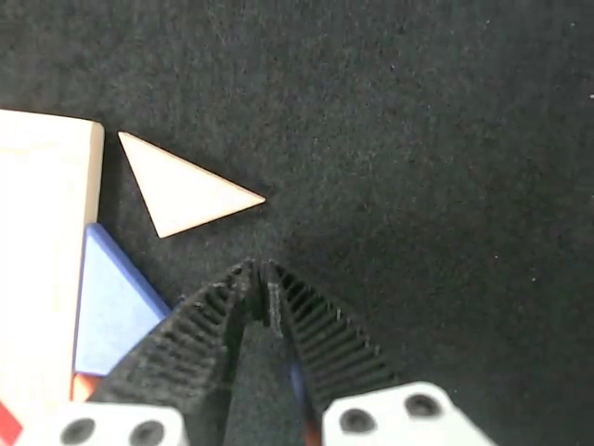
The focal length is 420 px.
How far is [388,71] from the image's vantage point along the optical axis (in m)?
0.137

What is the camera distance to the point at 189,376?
0.282ft

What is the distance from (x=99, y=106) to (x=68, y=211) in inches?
1.40

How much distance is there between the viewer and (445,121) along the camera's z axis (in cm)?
13.7

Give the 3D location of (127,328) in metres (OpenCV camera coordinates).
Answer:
(-0.052, 0.036, 0.135)

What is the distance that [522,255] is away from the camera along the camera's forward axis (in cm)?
13.9

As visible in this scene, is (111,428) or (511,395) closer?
(111,428)

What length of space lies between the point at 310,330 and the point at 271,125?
0.069m

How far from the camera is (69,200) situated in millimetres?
133

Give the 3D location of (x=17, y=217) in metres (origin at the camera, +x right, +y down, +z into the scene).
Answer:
(-0.088, 0.000, 0.136)

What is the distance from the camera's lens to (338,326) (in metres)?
0.100

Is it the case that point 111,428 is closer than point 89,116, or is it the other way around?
point 111,428

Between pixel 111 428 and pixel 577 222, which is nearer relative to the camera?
pixel 111 428

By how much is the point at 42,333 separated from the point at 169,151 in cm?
7.1

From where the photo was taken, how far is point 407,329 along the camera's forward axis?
0.142 meters

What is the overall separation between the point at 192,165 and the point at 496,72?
0.334 ft

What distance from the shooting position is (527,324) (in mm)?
141

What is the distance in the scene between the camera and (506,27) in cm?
13.5

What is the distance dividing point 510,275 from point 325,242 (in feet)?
0.203

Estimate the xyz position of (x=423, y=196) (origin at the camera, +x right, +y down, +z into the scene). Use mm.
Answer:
(43, -7, 139)

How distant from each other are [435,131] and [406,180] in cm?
1.8
